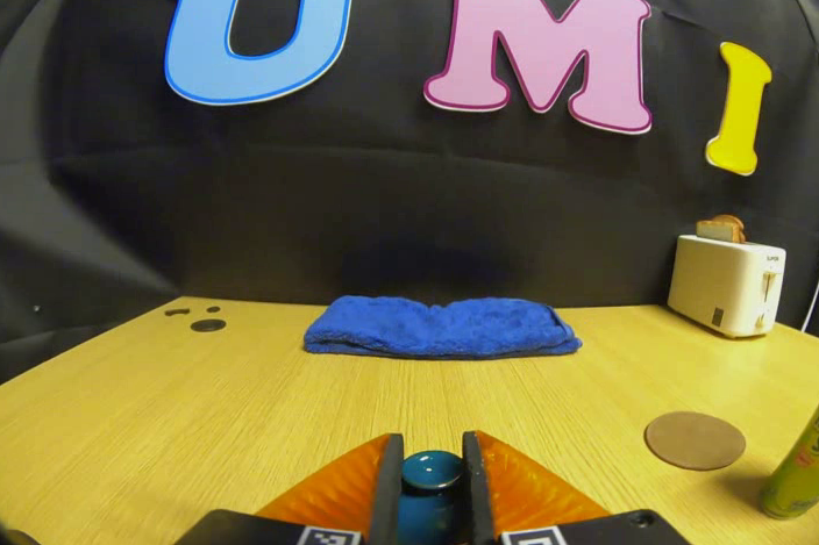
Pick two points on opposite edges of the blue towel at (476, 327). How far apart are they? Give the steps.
True span ≈ 32.5 cm
Endpoints: (310, 326), (571, 329)
Apparent span = sqrt((571 - 310)^2 + (329 - 326)^2) = 261 px
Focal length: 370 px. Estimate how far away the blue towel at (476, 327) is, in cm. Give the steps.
Depth = focal length * true span / apparent span = 370 * 32.5 / 261 = 46.1 cm
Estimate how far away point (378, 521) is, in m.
0.076
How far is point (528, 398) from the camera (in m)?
0.320
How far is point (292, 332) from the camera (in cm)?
46.7
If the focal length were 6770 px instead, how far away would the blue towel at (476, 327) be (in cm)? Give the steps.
Depth = focal length * true span / apparent span = 6770 * 32.5 / 261 = 843.0 cm
